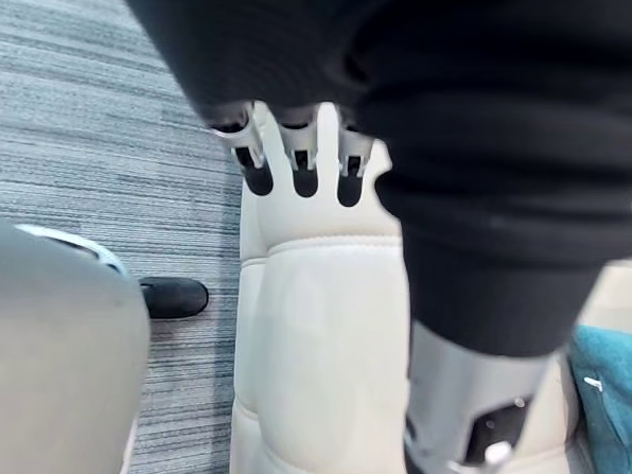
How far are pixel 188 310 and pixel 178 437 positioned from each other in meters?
0.210

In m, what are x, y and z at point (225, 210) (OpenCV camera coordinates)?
(-0.166, -0.048, 0.594)

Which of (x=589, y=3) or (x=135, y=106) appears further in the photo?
(x=135, y=106)

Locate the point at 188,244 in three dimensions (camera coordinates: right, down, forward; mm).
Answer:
(-222, 14, 564)

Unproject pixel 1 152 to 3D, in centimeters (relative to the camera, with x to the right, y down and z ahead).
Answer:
(-47.3, -12.7, 49.8)

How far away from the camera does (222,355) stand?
22.02 inches

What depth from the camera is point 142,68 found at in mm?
582

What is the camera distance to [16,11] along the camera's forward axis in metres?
0.535

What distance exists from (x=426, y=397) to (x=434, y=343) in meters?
0.015

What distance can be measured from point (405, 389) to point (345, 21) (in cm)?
23.3

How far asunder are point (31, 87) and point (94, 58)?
10.7 cm

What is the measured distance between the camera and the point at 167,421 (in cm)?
52.0

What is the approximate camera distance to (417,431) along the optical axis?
0.234ft

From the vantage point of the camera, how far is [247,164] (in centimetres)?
15.1

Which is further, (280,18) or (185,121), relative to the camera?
(185,121)

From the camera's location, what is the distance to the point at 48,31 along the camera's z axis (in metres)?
0.547

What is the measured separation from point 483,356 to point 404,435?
1.27 inches

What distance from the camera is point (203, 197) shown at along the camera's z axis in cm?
58.4

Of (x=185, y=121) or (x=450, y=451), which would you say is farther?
(x=185, y=121)

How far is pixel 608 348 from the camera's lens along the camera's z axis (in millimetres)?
288

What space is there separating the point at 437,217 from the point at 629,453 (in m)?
0.391

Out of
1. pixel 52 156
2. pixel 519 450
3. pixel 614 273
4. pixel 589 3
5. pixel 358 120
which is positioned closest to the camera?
pixel 589 3

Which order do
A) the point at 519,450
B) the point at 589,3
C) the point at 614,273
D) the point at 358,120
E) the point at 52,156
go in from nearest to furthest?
the point at 589,3 → the point at 358,120 → the point at 519,450 → the point at 614,273 → the point at 52,156
